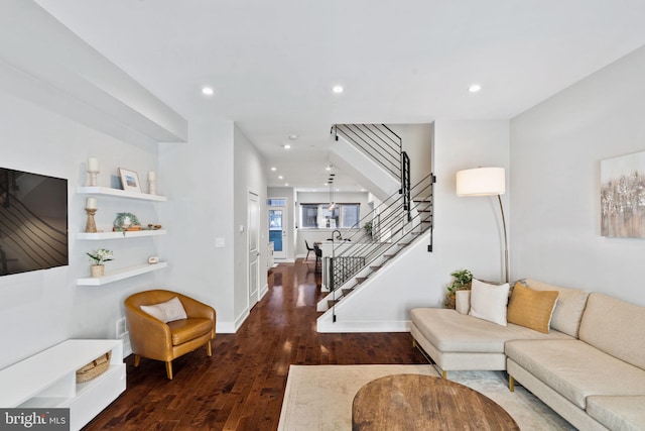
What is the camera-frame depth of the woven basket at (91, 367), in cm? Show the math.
Edges: (75, 379), (110, 359)
Physical size across the view ≈ 31.7 cm
Apparent size = √((110 - 75)² + (379 - 359)²) = 40 px
Focal length ≈ 300 px
Distance from the camera = focal length · physical size / apparent size = 300 · 31.7 / 40 = 237.8 cm
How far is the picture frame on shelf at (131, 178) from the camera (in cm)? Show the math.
Edges: (119, 167), (140, 192)
Physical size across the view ≈ 35.8 cm
Apparent size = √((140 - 119)² + (192 - 167)²) = 33 px
Distance from the camera = focal length · physical size / apparent size = 300 · 35.8 / 33 = 325.5 cm
